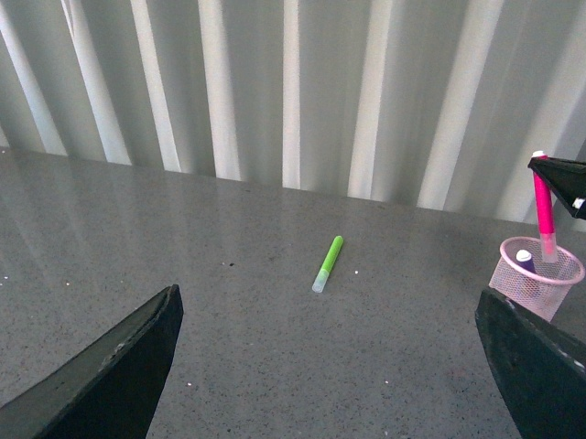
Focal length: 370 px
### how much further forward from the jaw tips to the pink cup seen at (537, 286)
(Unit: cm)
24.2cm

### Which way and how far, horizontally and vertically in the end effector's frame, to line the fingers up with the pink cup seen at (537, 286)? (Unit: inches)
10.6in right, then 7.7in down

